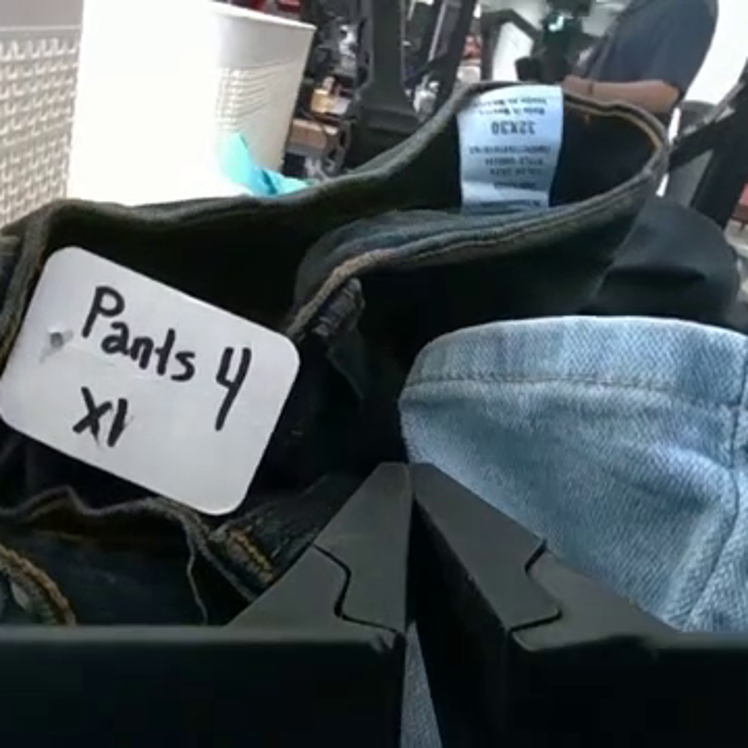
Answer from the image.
The handwritten tag near <148, 381> sits 5 centimetres from the gripper's fingertips.
